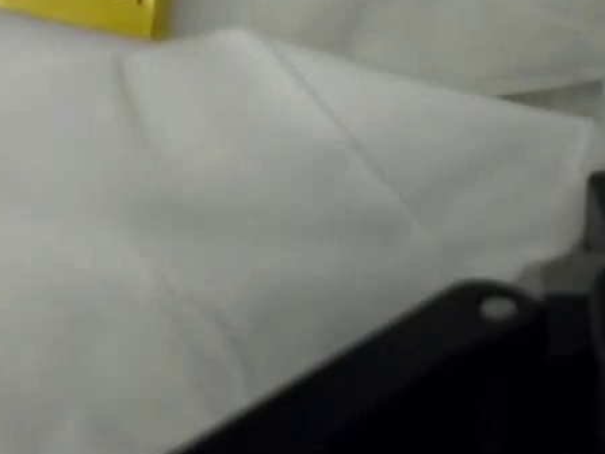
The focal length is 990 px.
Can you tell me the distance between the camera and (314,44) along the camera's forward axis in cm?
27.4

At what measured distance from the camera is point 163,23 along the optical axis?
0.775ft

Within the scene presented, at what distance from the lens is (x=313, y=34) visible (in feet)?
0.903

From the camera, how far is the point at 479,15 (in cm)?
25.2

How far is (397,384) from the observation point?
107mm

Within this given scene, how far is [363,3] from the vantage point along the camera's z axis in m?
0.273

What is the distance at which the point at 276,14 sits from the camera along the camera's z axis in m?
0.277
